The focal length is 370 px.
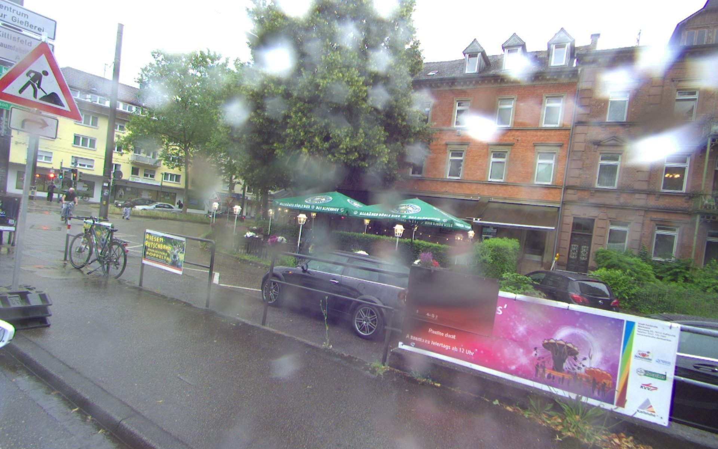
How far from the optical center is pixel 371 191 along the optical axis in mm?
28496

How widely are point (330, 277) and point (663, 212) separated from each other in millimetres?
21244

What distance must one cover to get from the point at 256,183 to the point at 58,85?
57.8 ft

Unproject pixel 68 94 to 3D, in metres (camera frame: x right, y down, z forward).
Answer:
(-3.28, -1.52, 4.15)

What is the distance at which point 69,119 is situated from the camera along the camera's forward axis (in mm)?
4183

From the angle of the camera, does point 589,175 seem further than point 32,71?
Yes

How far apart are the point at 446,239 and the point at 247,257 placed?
14.6 metres

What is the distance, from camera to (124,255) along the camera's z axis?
7098 millimetres

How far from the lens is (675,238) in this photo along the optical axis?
19.7 m

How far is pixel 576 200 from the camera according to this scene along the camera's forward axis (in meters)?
21.7

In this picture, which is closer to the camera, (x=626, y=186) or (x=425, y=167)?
(x=626, y=186)

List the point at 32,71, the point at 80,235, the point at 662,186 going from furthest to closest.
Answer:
the point at 662,186 → the point at 80,235 → the point at 32,71

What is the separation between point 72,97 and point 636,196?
24.6m

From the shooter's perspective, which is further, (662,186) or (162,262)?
(662,186)

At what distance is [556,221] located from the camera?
73.0 feet

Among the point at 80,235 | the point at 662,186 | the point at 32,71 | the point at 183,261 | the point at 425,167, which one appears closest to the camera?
the point at 32,71

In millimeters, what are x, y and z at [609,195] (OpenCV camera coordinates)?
(14164, -2148, 21001)

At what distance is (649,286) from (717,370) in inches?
625

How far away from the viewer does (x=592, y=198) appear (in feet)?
70.1

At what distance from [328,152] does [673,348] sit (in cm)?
1658

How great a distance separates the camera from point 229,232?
17.7 metres

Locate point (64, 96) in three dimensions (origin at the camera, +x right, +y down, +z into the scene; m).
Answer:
(-3.31, -1.49, 4.12)

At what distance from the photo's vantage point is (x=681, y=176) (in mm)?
23631
